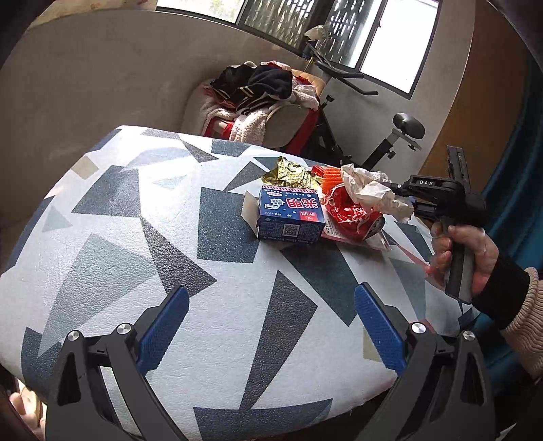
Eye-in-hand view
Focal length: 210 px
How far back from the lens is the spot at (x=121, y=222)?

211 mm

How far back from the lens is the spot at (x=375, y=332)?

82 mm

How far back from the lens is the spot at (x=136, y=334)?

64 mm

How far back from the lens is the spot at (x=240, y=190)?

349 mm

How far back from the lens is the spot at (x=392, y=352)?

63 mm

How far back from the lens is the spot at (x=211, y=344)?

152 mm

